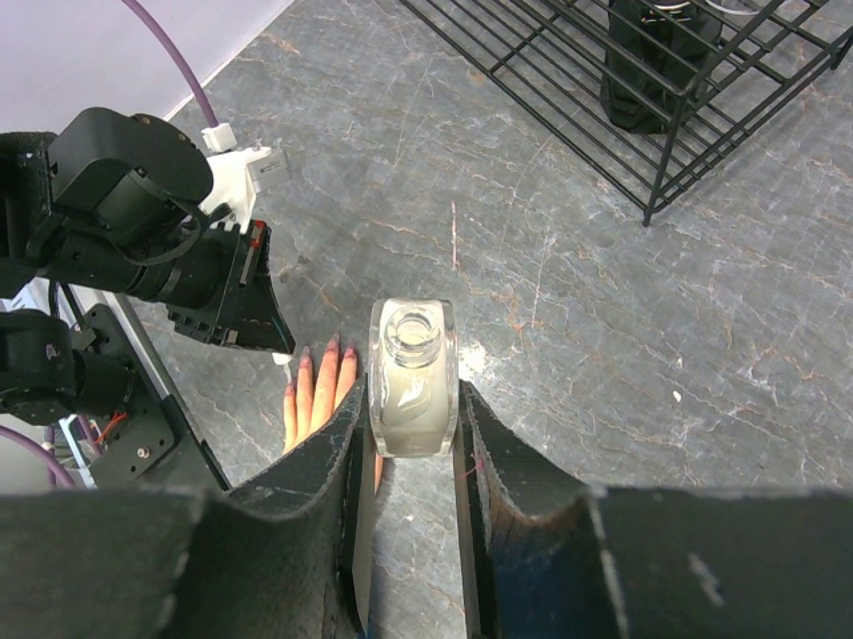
If the robot picked up the small white cap seen at (220, 140), which horizontal direction would it need to carry it to reach the bottle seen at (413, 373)?
right

To be placed on the small white cap seen at (220, 140), does the bottle have to go down or up in the frame?
up

Destination is the bottle. Moving the small white cap seen at (220, 140) there: closer to the camera or farther from the camera?
closer

With fingers that open to 0.9 cm, is the bottle too wide for the gripper to close around it?
yes

